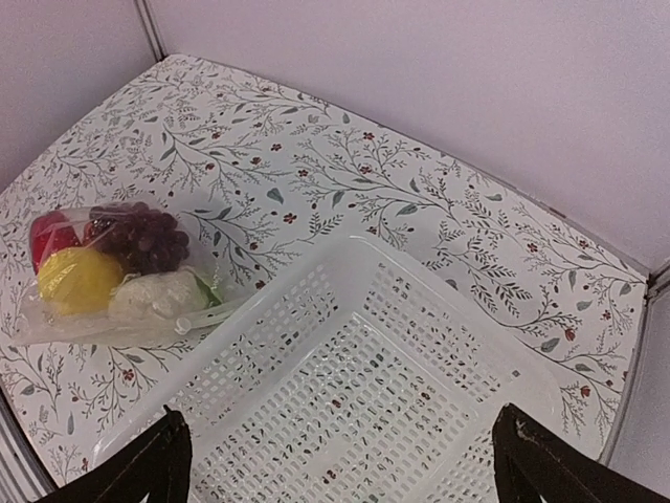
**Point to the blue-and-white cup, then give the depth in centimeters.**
Not in frame

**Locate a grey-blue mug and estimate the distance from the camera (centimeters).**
Not in frame

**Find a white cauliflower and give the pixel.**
x=155, y=296

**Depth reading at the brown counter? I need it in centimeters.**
No brown counter visible

